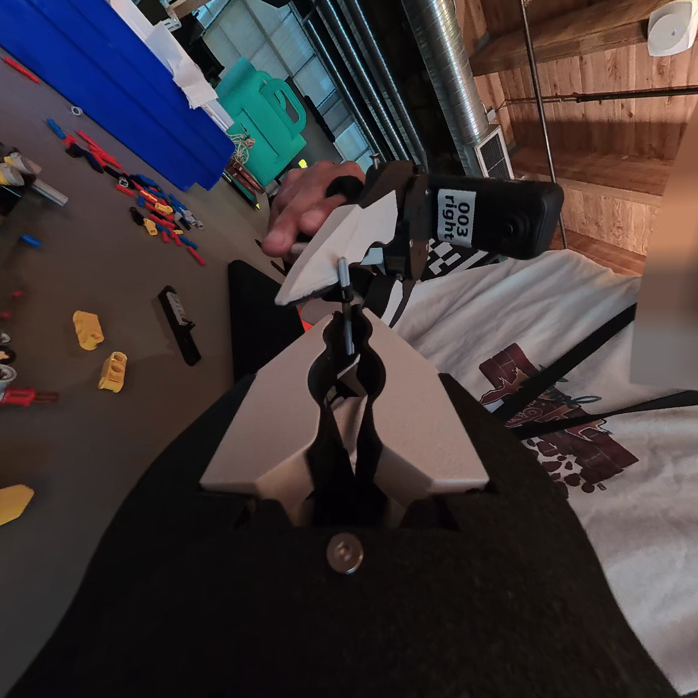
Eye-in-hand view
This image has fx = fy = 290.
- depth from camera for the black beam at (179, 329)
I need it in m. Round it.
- Depth: 0.22 m.
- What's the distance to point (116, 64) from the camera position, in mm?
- About 306 mm from the camera.
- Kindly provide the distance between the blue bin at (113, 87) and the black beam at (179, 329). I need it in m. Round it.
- About 0.32 m apart.
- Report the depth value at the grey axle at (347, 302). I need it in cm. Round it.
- The camera is 13 cm from the grey axle at (347, 302).
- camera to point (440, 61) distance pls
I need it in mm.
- Its depth is about 2914 mm.
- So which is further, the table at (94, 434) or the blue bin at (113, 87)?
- The blue bin is further away.
